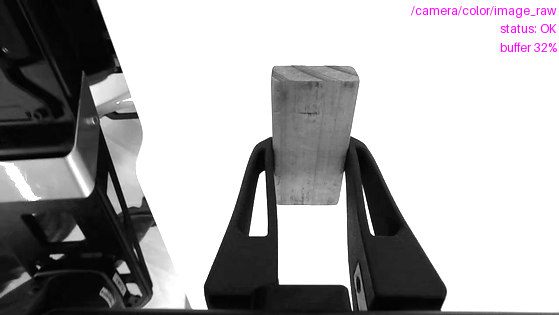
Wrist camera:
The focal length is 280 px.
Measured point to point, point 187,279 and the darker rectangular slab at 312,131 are 40.0cm apart.
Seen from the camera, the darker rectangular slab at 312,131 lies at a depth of 10.2cm.
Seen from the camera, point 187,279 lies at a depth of 42.1cm.
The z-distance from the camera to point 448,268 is 42.8cm.
